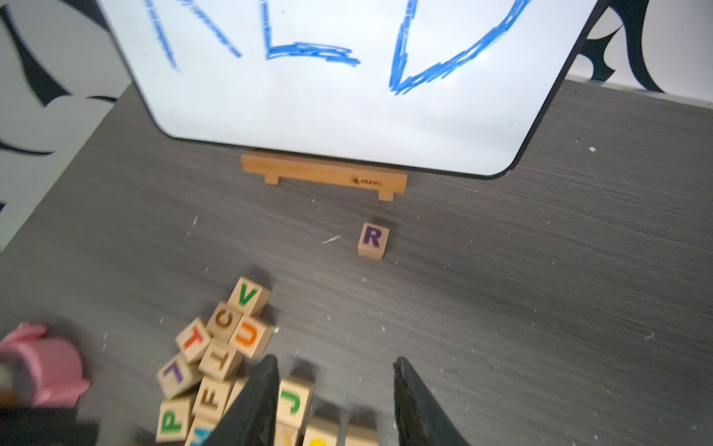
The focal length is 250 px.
- direct distance the surface at (602, 394)–the surface at (320, 269): 0.300 m.
- direct distance the surface at (340, 170)–the surface at (584, 81): 0.389 m.
- direct distance the surface at (146, 222)–the surface at (248, 135): 0.195 m.
- the surface at (146, 222) depth (from camera): 0.348 m.
- lens-to-surface at (584, 81) distance: 0.363 m.
- the surface at (320, 269) range from camera: 0.301 m.
- estimated depth of the surface at (340, 170): 0.281 m.
- range delta the surface at (101, 101) minus the surface at (248, 135): 0.131 m.
